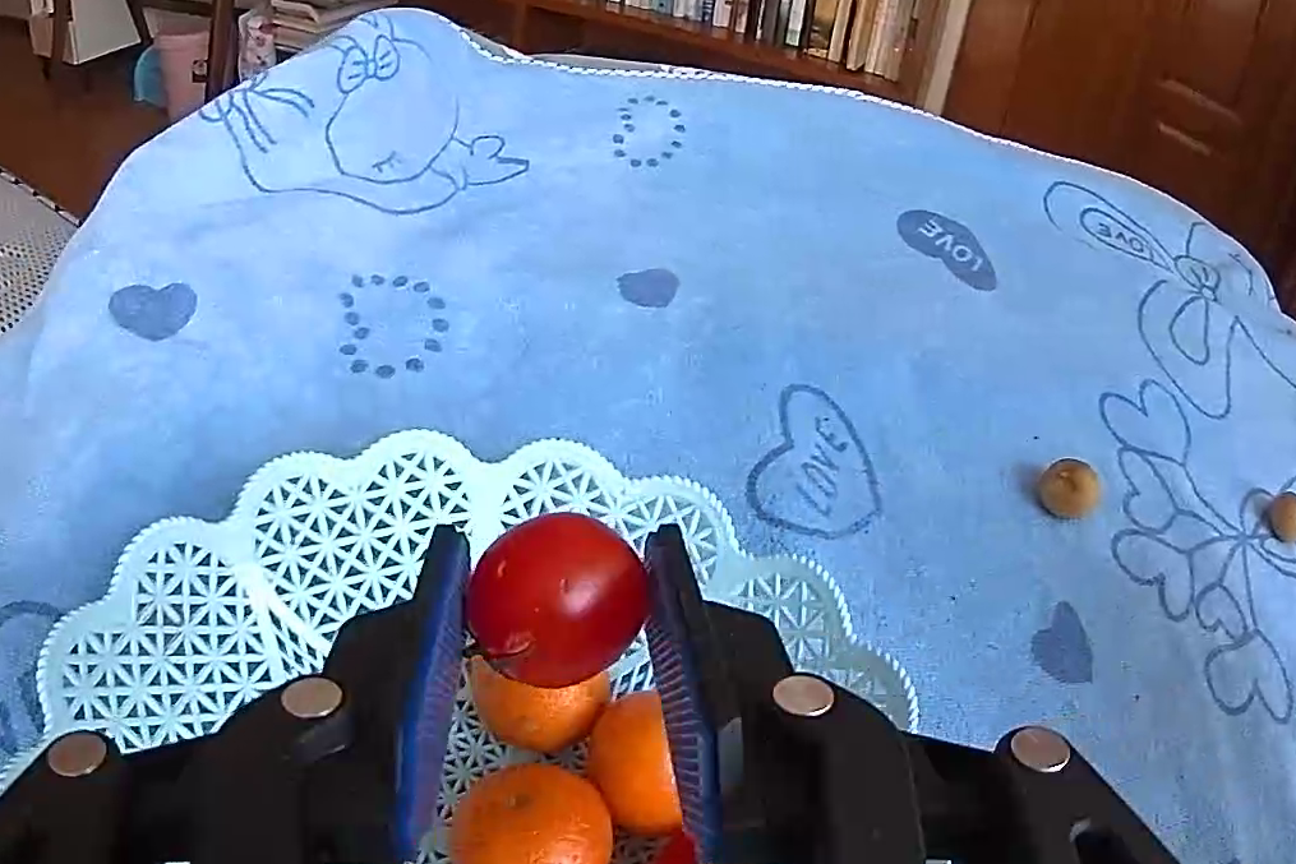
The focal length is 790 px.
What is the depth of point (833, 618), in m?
0.194
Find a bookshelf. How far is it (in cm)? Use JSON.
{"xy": [542, 15], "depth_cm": 160.8}
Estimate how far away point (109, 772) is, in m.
0.061
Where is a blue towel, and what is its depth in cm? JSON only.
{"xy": [853, 315], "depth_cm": 38.0}
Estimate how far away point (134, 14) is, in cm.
260.9
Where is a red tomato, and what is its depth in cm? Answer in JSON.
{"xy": [556, 597], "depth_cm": 10.7}
